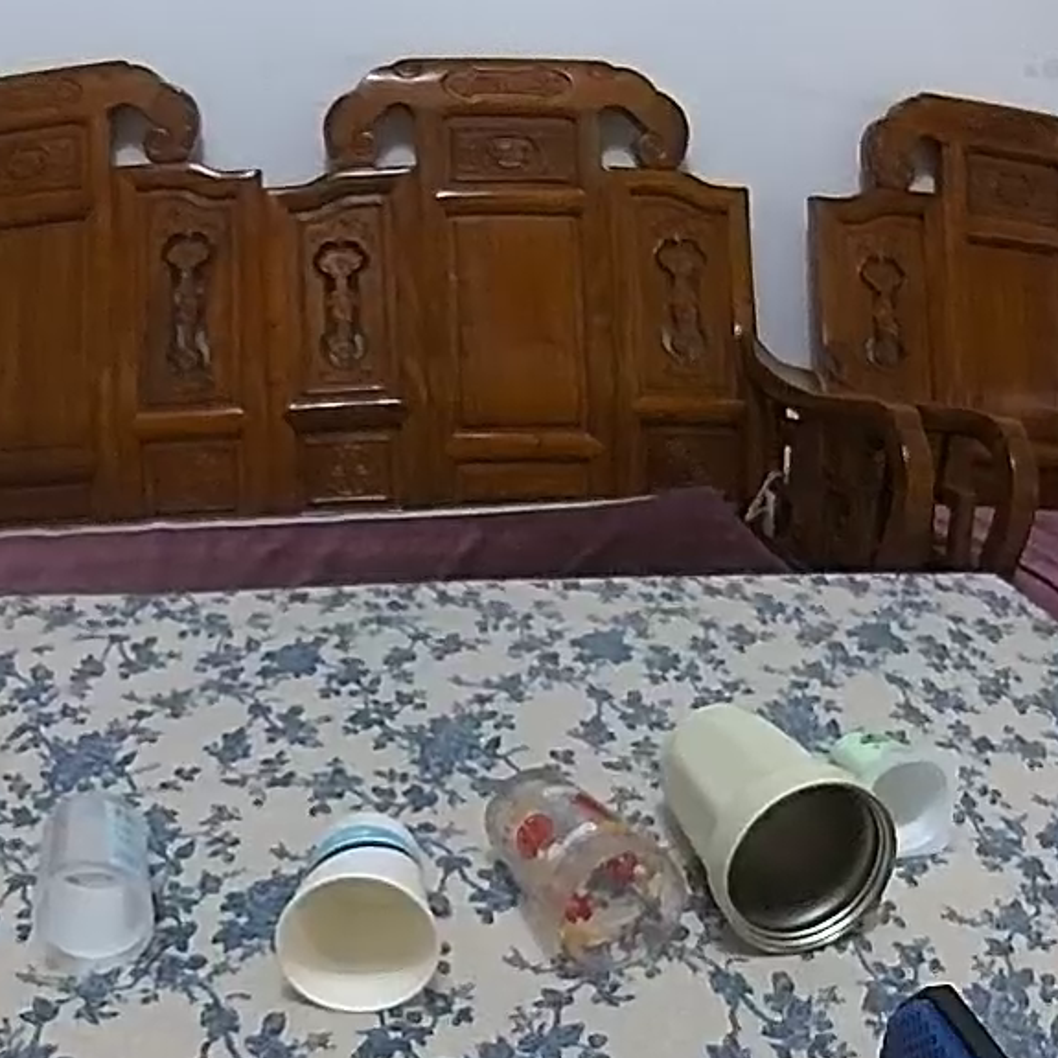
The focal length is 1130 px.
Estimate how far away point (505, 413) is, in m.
1.561
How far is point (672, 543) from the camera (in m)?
1.398
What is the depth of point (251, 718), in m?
0.745
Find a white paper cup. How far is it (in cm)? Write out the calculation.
Position in the image: (356, 928)
Edge pixels: (356, 817), (356, 1012)
Span in the image = 1012 - 817 = 195 px
Real span: about 8.9 cm
Depth = focal length * real span / span in the image = 1130 * 8.9 / 195 = 51.6 cm
